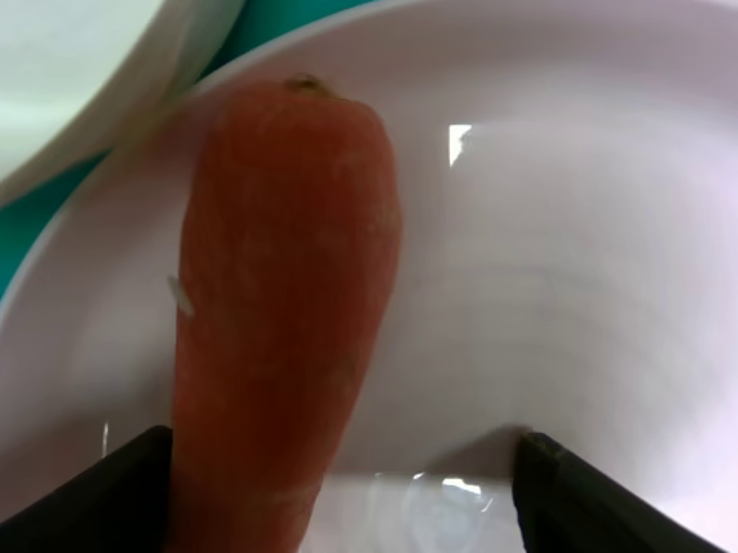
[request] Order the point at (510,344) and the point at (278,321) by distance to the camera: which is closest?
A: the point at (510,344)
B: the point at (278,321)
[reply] B
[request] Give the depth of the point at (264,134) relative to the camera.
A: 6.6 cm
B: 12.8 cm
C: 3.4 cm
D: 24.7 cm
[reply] A
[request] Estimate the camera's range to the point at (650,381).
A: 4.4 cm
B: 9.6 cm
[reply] B
